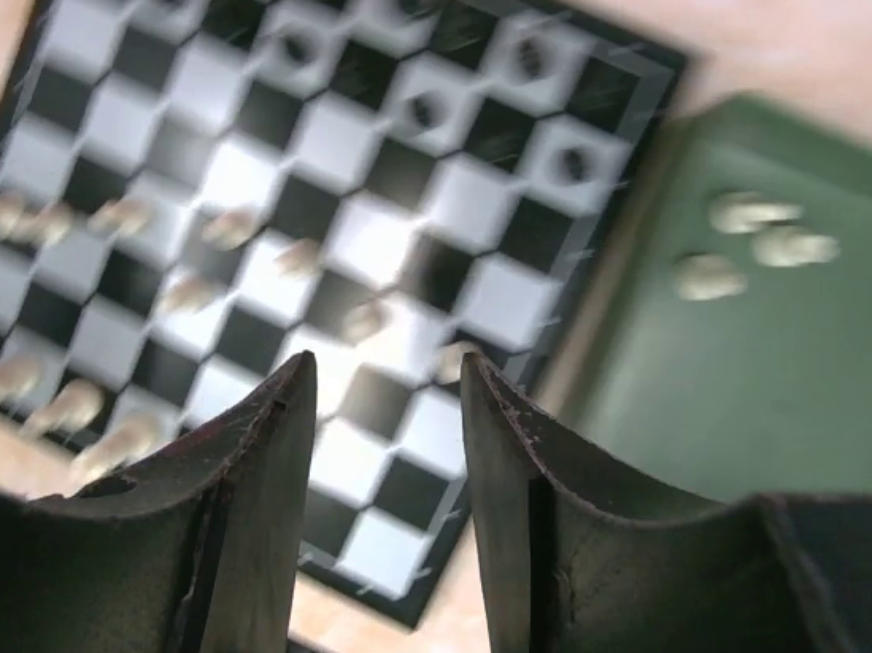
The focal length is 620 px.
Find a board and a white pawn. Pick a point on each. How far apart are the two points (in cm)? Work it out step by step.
Board: at (410, 113), depth ~ 26.5 cm
White pawn: at (707, 277), depth ~ 26.7 cm
Offset across the image ~ 14.6 cm
Depth offset = 26.7 - 26.5 = 0.2 cm
Distance = sqrt(offset across the image**2 + depth offset**2) = sqrt(14.6**2 + 0.2**2) = 14.6 cm
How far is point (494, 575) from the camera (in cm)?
9.7
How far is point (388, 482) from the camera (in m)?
0.282
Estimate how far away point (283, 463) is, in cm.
9.9
